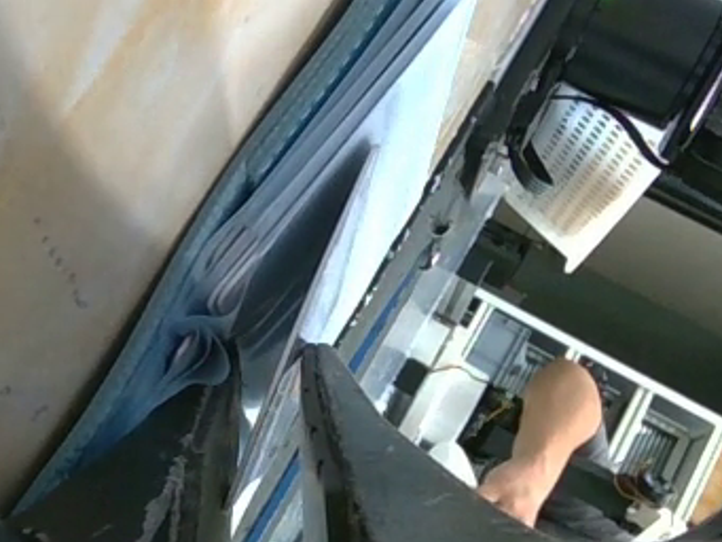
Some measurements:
What distance is the spot at (151, 428) from the camera at? Roughly is fine. Answer in a sentence. The z-distance from the camera to the spot at (151, 428) is 4 inches.
What distance is the spot at (403, 301) from the camera at? Roughly is fine. Answer in a sentence. The z-distance from the camera to the spot at (403, 301) is 18 inches.
What distance is the spot at (676, 282) from the camera at? Roughly is fine. Answer in a sentence. The z-distance from the camera to the spot at (676, 282) is 194 inches.
What distance is the spot at (377, 41) from the camera at? Roughly is fine. Answer in a sentence. The z-distance from the camera to the spot at (377, 41) is 5 inches.
What distance is the spot at (212, 350) from the camera at? Roughly is fine. Answer in a sentence. The z-distance from the camera to the spot at (212, 350) is 5 inches.
What distance is the spot at (56, 367) from the camera at? Roughly is fine. Answer in a sentence. The z-distance from the camera to the spot at (56, 367) is 4 inches.
